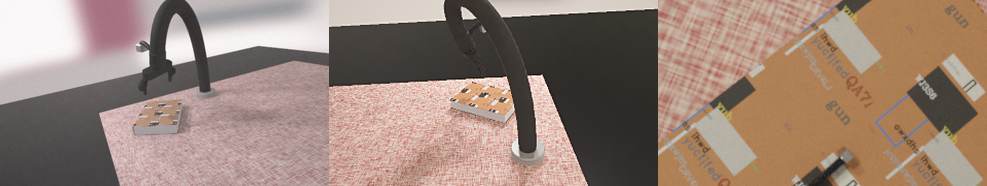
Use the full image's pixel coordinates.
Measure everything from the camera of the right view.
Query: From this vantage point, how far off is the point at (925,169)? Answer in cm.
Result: Looks like 21.4 cm.
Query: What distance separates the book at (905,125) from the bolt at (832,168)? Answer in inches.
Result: ~1.6 in
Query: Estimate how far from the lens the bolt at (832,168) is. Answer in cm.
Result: Maybe 20.8 cm.
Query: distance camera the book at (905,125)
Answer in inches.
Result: About 8.5 in.
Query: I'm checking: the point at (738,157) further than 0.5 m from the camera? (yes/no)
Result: No.
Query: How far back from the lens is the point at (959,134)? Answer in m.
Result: Around 0.216 m.
